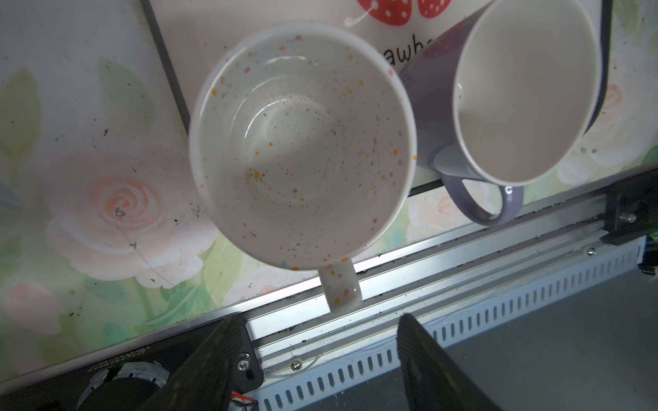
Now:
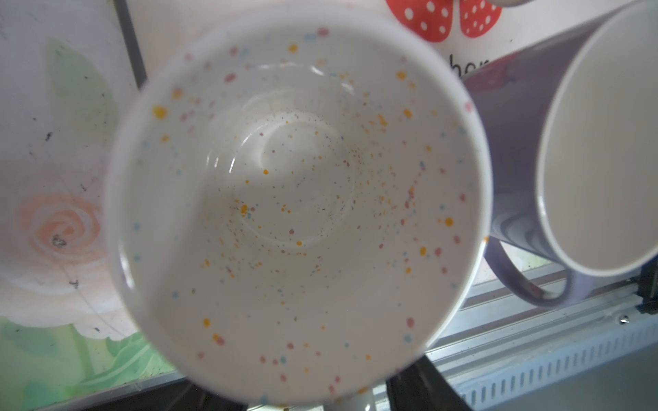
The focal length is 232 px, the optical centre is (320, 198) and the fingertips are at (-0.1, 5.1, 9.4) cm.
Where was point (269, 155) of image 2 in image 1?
[272, 131]
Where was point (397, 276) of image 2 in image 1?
[369, 199]
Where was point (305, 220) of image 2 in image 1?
[305, 180]
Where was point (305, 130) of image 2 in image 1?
[298, 108]
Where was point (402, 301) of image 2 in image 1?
[370, 211]
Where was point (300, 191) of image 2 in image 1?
[299, 157]
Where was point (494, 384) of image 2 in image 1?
[478, 314]
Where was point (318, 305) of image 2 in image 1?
[317, 227]
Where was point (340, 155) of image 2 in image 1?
[328, 126]
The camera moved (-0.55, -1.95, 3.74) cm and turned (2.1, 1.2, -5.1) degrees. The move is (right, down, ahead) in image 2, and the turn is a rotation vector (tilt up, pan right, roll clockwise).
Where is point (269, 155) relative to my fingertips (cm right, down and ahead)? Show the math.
Same point in image 1: (272, 131)
Lens distortion: small, but non-square pixels can throw off triangulation
Depth ~ 12.7 cm
Right of the camera ~ -2.8 cm
Down from the camera ~ -2.2 cm
Offset = (right, down, depth) - fingertips = (-2.8, -2.2, 12.7) - (-0.1, 5.1, 9.4) = (-2.7, -7.3, 3.3) cm
Between the fingers? no
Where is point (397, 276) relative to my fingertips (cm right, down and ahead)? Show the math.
Same point in image 1: (369, 199)
Lens distortion: small
With the camera's turn undone = (369, 199) rotated by (-2.1, -1.2, 5.1) degrees = (363, 212)
Parallax in y = 212 - 276 = -64 px
Pixels from centre = 212 - 198 = 14 px
Depth = (focal length * move down - pixels from centre * move ahead) / parallax = (232 * (-1.95) - 14 * 3.74) / (-64) = (-452.4 - 52.36) / (-64) = -504.76 / (-64) = 7.9 cm
Right of the camera ~ 2.6 cm
Down from the camera ~ 2.5 cm
Offset = (right, down, depth) - fingertips = (2.6, 2.5, 7.9) - (-0.1, 5.1, 9.4) = (2.7, -2.6, -1.5) cm
Between the fingers? no
